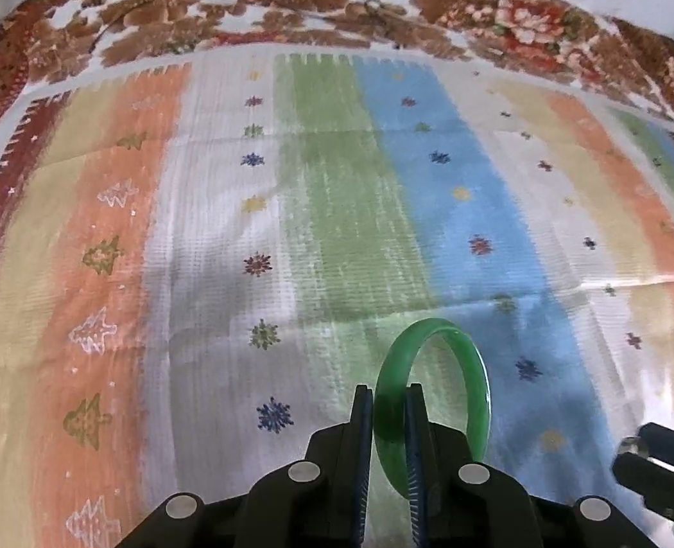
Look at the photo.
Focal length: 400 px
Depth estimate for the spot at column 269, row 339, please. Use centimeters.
It's about 26.9 cm away.
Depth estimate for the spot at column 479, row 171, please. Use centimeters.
It's about 39.4 cm away.
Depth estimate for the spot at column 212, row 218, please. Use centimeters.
It's about 32.0 cm away.
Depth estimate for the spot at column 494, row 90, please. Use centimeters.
It's about 52.1 cm away.
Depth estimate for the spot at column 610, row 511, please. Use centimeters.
It's about 5.2 cm away.
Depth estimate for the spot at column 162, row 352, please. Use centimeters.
It's about 25.2 cm away.
